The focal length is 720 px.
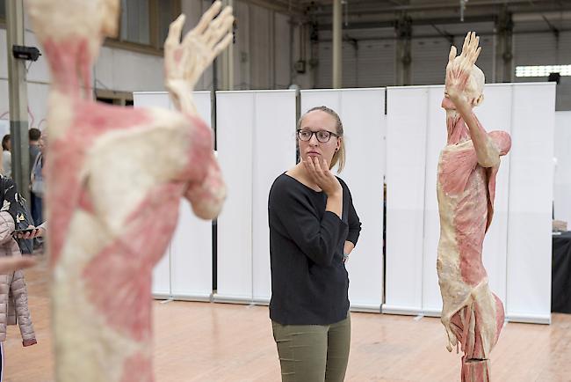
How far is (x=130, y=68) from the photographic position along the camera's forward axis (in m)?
11.7

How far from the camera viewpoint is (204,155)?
4.50 ft

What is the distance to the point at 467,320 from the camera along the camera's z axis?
282cm

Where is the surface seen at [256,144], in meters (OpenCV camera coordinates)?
(-0.26, -0.41, 6.47)

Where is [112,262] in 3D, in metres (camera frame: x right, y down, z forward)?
(-0.30, 0.13, 1.26)

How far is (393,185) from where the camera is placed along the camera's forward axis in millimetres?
6207

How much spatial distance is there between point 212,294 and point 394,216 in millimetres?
1873

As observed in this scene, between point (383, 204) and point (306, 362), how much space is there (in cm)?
404

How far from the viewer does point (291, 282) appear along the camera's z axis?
7.80ft

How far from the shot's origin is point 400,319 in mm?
6082

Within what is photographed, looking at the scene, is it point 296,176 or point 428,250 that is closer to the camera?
point 296,176

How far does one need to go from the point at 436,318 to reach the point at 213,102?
239 inches

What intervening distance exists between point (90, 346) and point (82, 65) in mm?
512

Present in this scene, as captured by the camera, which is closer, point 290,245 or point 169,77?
point 169,77

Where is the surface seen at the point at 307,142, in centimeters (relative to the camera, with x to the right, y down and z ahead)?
(8, -17, 244)

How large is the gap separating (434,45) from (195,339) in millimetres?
11418

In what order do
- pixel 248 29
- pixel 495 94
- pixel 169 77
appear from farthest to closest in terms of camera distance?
pixel 248 29 → pixel 495 94 → pixel 169 77

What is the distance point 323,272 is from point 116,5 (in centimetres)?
127

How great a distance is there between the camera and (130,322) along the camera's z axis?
130cm

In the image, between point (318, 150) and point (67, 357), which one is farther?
point (318, 150)

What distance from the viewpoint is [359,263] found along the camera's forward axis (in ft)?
20.7

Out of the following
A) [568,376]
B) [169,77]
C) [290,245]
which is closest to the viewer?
[169,77]

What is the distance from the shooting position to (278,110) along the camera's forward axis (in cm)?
640
